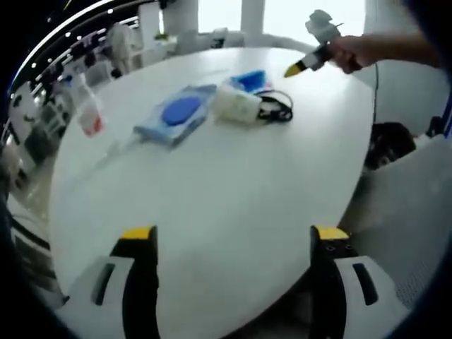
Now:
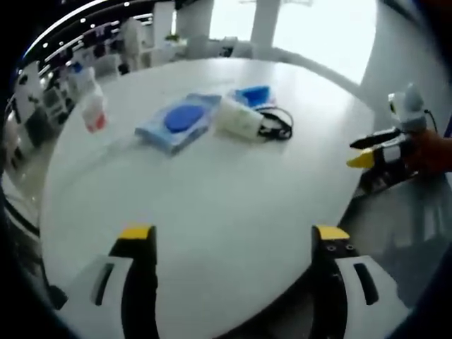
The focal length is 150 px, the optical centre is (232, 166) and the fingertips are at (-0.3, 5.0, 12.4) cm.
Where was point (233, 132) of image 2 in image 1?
[232, 118]
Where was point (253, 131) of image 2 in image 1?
[252, 115]
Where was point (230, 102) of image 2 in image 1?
[227, 89]
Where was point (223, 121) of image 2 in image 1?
[221, 108]
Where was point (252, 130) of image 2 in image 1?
[251, 114]
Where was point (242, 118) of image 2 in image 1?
[240, 103]
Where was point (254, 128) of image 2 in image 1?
[253, 112]
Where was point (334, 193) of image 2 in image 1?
[338, 176]
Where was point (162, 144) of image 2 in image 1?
[162, 138]
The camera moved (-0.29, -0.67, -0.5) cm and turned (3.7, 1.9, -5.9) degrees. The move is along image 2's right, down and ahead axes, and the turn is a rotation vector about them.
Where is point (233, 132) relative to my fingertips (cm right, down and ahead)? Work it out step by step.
In image 1: (232, 118)
Lens distortion: small
With the camera's turn undone = (232, 118) rotated by (-3.7, -1.9, 5.9) degrees = (231, 128)
Disparity in y = 128 - 132 = -4 px, too small to triangulate
Estimated depth ≈ 29.1 cm
Right of the camera = (x - centre x) · depth / focal length = (233 - 232) · 29.1 / 150 = 0.2 cm
Down from the camera = (y - centre y) · depth / focal length = (132 - 166) · 29.1 / 150 = -6.6 cm
From the fingertips = (right, down, depth) - fingertips = (0.2, -6.6, 29.1) - (-0.3, 5.0, 12.4) = (0.5, -11.6, 16.7) cm
Would the fingertips close on that exact spot? no
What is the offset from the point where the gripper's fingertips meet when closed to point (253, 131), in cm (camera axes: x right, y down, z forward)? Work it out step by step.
In image 1: (252, 115)
Lens distortion: small
With the camera's turn undone = (252, 115) rotated by (-3.7, -1.9, 5.9) degrees = (251, 128)
Disparity in y = 128 - 131 = -3 px, too small to triangulate
Estimated depth ≈ 26.5 cm
Right of the camera = (x - centre x) · depth / focal length = (253 - 232) · 26.5 / 150 = 3.7 cm
Down from the camera = (y - centre y) · depth / focal length = (131 - 166) · 26.5 / 150 = -6.2 cm
From the fingertips = (right, down, depth) - fingertips = (3.7, -6.2, 26.5) - (-0.3, 5.0, 12.4) = (4.0, -11.2, 14.1) cm
Would the fingertips close on that exact spot? no
